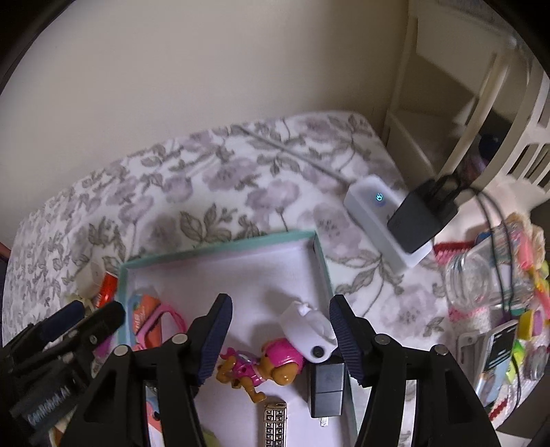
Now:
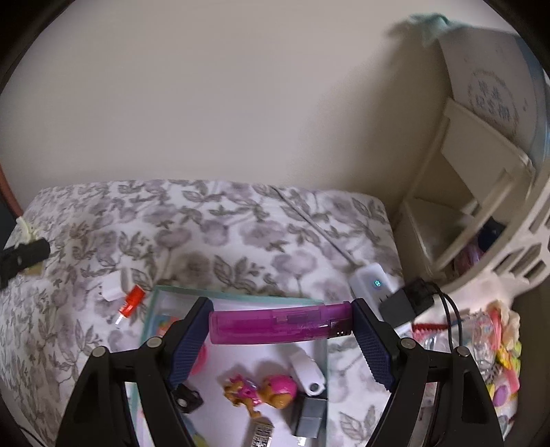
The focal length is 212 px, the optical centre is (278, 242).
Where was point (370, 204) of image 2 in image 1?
[350, 119]
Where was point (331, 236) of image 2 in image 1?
[312, 158]
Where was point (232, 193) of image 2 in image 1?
[191, 144]
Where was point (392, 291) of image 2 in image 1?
[398, 204]
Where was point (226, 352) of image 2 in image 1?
hidden
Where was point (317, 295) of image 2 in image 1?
[307, 226]
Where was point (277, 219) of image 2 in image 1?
[244, 155]
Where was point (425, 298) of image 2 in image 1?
[447, 201]
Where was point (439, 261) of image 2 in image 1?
[443, 170]
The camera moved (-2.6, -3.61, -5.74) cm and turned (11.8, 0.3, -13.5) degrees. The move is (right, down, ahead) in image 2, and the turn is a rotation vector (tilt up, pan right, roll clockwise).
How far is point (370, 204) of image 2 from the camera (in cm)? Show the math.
In image 1: (350, 119)
Lens distortion: too large to triangulate
Depth ≈ 41.8 cm
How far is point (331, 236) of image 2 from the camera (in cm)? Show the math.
In image 1: (312, 158)
Lens distortion: too large to triangulate
Depth ≈ 36.0 cm
